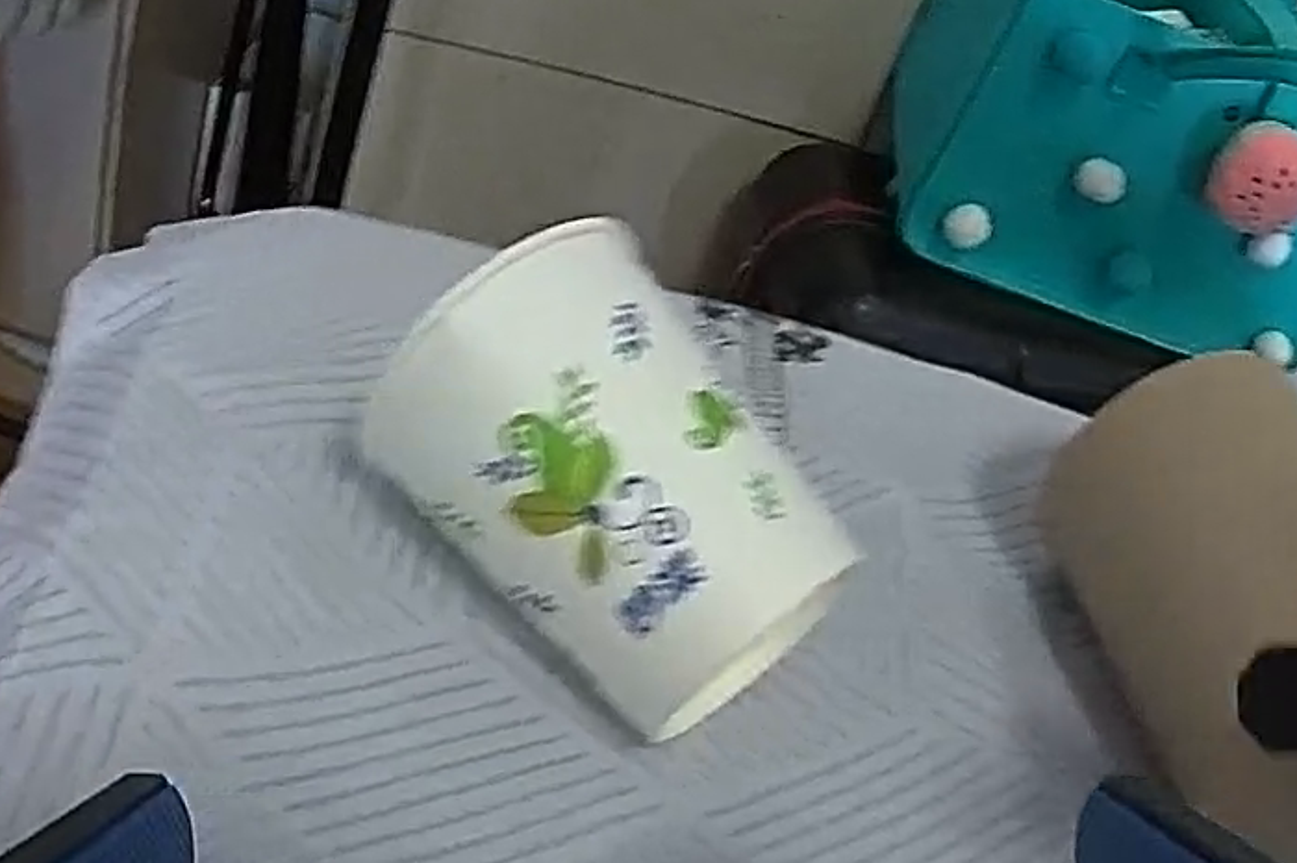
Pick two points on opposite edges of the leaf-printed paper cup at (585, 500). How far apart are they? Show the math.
Physical size: about 5.7 cm
Endpoints: (492, 590), (721, 371)
Size in pixels = sqrt((721 - 492)^2 + (590 - 371)^2) = 317 px
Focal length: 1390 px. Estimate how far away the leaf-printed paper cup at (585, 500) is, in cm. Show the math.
Distance from the camera = focal length * physical size / size in pixels = 1390 * 5.7 / 317 = 25.0 cm
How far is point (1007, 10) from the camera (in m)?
0.653
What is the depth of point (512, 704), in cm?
25.1
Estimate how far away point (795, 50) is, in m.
0.847
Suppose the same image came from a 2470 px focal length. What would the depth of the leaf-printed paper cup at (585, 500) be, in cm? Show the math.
Distance from the camera = focal length * physical size / size in pixels = 2470 * 5.7 / 317 = 44.4 cm
